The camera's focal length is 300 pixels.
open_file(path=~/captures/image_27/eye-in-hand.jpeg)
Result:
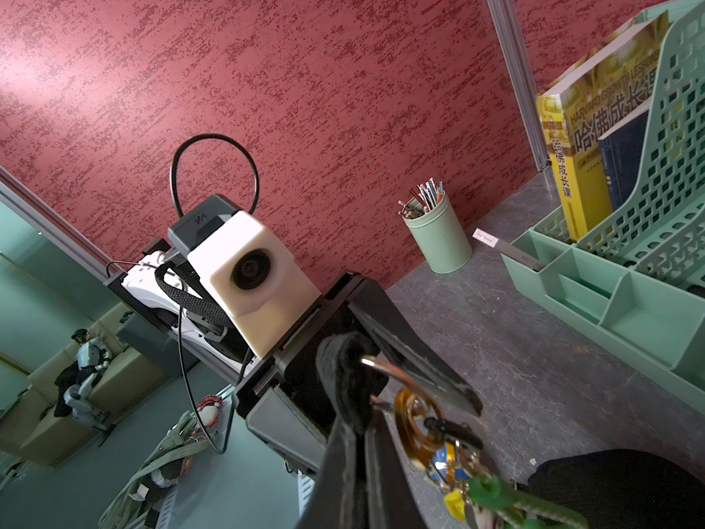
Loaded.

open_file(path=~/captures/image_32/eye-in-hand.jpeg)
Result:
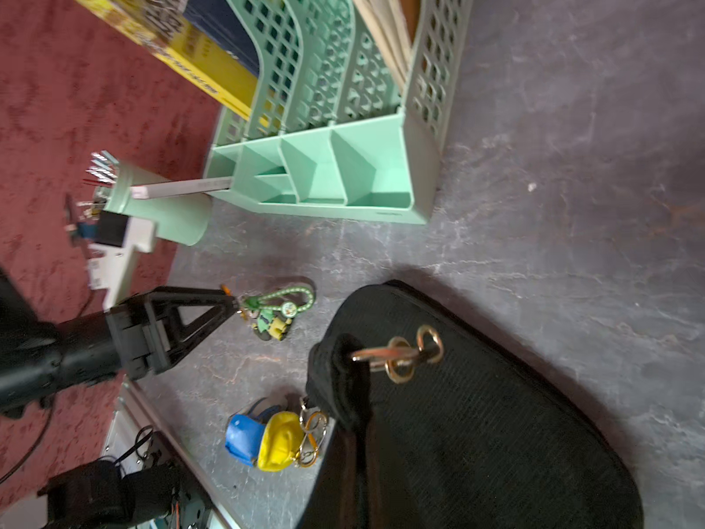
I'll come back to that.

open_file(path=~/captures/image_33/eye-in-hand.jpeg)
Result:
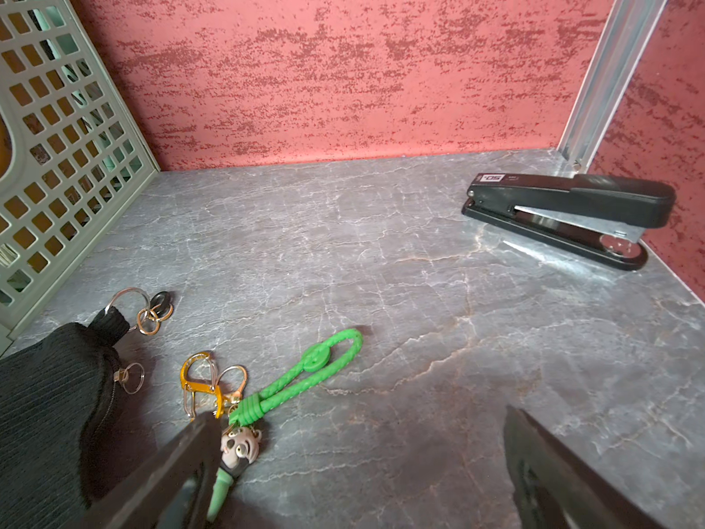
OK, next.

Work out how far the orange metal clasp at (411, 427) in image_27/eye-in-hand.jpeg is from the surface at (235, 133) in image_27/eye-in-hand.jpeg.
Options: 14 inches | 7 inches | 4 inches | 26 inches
26 inches
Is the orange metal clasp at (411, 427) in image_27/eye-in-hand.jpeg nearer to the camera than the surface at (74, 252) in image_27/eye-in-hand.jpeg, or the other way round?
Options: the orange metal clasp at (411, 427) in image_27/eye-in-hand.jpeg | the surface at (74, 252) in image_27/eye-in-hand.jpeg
the orange metal clasp at (411, 427) in image_27/eye-in-hand.jpeg
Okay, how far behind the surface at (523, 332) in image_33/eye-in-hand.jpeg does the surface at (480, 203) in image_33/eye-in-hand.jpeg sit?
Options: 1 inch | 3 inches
3 inches
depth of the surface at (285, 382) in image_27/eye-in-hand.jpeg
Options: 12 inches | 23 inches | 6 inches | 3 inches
6 inches
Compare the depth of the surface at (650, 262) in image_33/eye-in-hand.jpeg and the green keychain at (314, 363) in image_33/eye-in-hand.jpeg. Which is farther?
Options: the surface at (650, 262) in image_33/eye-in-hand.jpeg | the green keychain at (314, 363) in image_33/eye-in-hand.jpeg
the surface at (650, 262) in image_33/eye-in-hand.jpeg
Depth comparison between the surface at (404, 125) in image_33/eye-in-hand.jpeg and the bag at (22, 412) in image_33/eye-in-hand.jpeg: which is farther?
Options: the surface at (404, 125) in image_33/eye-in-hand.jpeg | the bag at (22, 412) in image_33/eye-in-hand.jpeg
the surface at (404, 125) in image_33/eye-in-hand.jpeg
